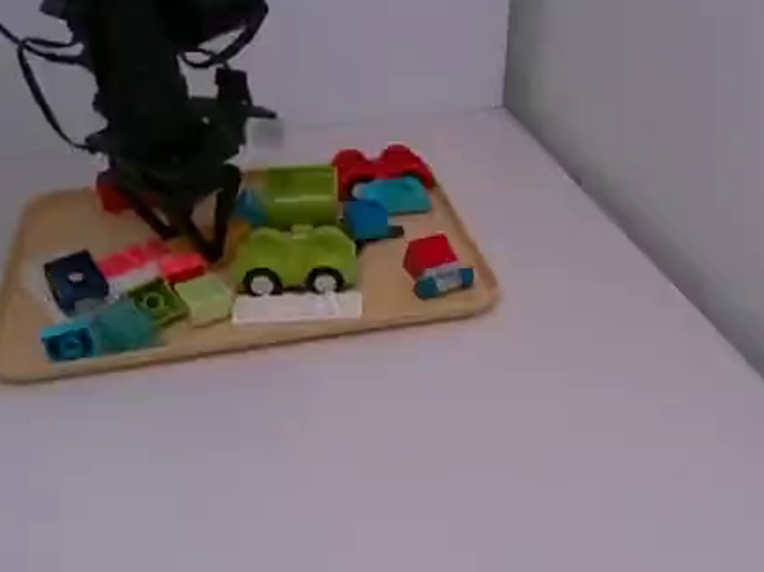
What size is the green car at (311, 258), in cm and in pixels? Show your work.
Physical size ~ 9.8 cm
Edge pixels: (231, 263), (357, 256)
Size in the image = sqrt((357 - 231)**2 + (263 - 256)**2) = 126 px
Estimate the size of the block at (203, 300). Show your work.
Physical size ~ 3.3 cm
Edge pixels: (186, 306), (231, 291)
Size in the image = sqrt((231 - 186)**2 + (306 - 291)**2) = 47 px
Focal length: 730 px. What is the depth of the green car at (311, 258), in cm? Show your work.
Distance from the camera = focal length * physical size / size in the image = 730 * 9.8 / 126 = 56.8 cm
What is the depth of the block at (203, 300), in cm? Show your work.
Distance from the camera = focal length * physical size / size in the image = 730 * 3.3 / 47 = 51.3 cm
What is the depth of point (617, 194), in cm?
72.3
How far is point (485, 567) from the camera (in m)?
0.395
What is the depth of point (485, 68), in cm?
86.6
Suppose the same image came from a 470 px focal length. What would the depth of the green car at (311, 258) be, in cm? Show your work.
Distance from the camera = focal length * physical size / size in the image = 470 * 9.8 / 126 = 36.6 cm
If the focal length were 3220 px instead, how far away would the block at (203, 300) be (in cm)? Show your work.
Distance from the camera = focal length * physical size / size in the image = 3220 * 3.3 / 47 = 226.1 cm
